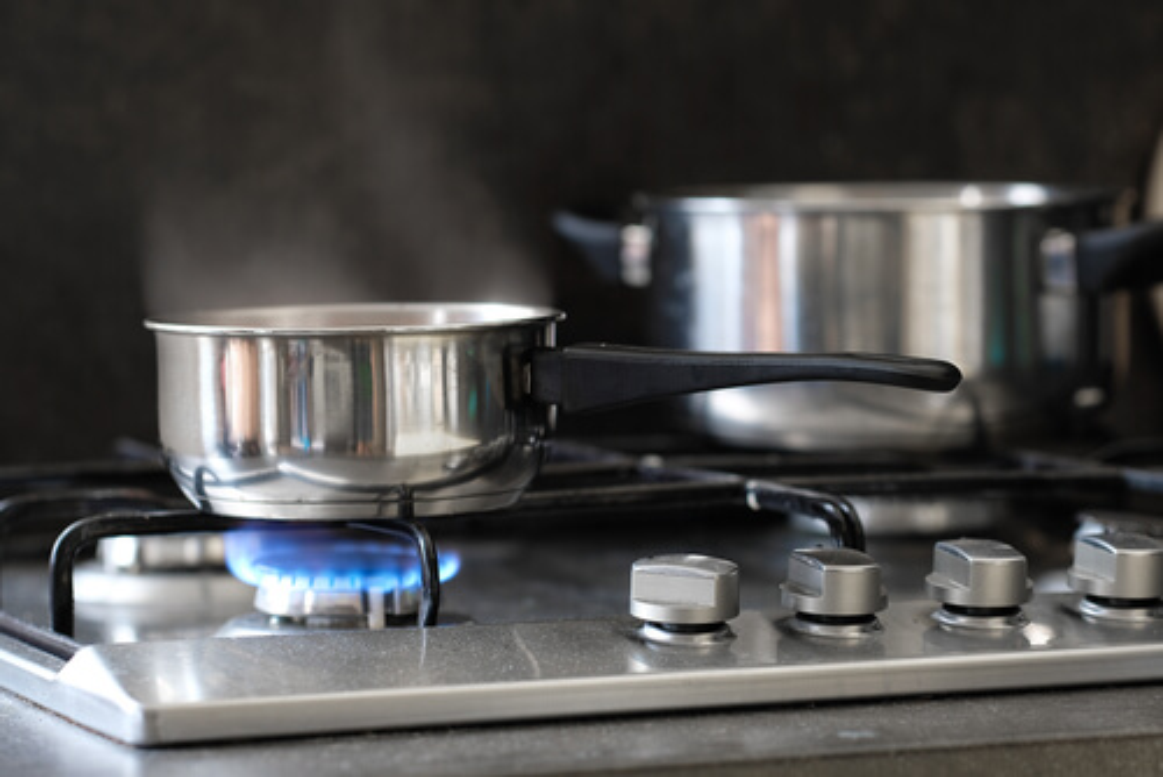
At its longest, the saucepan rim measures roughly 0.181 m.
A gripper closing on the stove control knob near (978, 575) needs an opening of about 0.036 m.
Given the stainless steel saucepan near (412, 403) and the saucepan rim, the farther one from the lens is the saucepan rim.
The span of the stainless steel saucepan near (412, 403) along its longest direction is 0.297 m.
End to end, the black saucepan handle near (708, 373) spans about 0.159 m.
